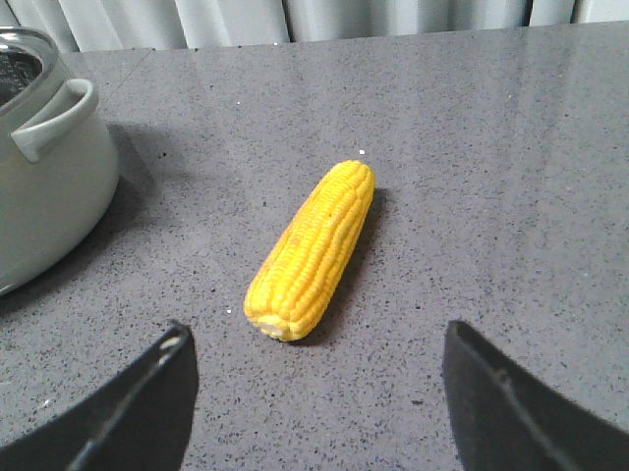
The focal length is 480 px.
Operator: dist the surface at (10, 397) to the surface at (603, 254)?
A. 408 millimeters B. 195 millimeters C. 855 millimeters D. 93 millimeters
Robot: A
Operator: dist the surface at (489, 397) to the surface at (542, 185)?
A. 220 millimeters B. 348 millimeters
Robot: B
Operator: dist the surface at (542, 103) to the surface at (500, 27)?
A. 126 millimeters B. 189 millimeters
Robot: B
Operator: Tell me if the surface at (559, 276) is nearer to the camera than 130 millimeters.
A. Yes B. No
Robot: B
